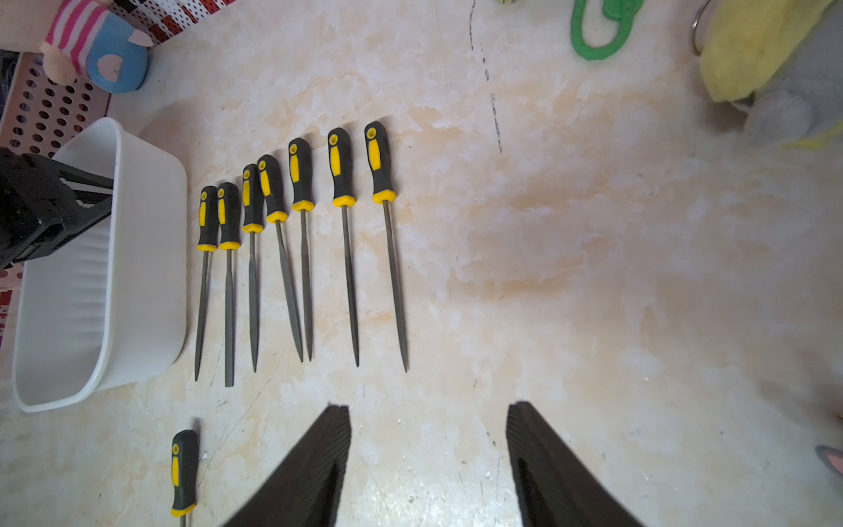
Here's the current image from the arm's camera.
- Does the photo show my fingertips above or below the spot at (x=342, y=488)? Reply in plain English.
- The fingertips appear above the spot at (x=342, y=488) in the photo.
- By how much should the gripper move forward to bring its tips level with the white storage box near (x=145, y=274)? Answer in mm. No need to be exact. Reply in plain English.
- Projected onto the approach axis, the distance from the fingertips to the white storage box near (x=145, y=274) comes to 166 millimetres.
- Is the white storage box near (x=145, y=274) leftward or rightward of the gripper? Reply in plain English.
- Relative to my fingers, the white storage box near (x=145, y=274) is on my left.
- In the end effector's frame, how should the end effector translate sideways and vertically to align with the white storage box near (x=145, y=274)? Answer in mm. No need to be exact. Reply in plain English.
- To line the gripper up with the white storage box near (x=145, y=274) in its own frame, it should move 252 millimetres left and 41 millimetres down.
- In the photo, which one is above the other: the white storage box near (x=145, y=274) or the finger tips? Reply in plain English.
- The white storage box near (x=145, y=274) appears above the finger tips in the photo.
